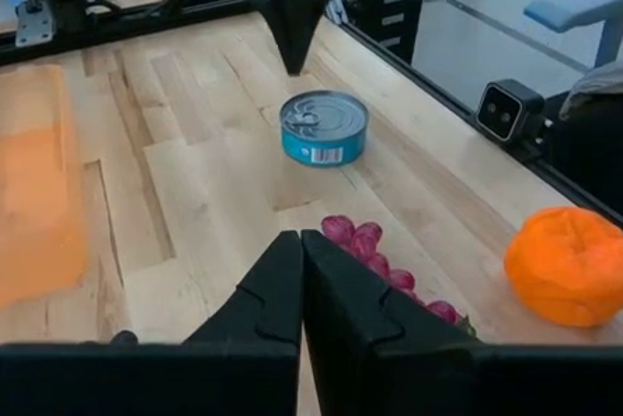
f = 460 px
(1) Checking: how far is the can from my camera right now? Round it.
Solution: That's 44cm.
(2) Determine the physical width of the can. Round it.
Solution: roughly 8cm
